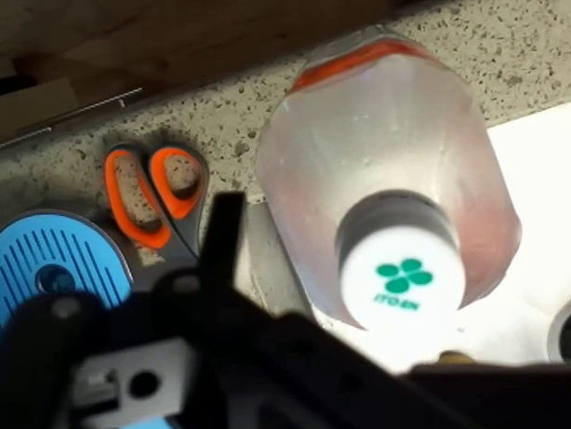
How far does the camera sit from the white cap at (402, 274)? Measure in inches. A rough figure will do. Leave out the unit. 6
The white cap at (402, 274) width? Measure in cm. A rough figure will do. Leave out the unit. 3
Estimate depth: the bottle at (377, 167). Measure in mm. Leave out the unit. 188
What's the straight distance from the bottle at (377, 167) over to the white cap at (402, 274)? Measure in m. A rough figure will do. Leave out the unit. 0.04
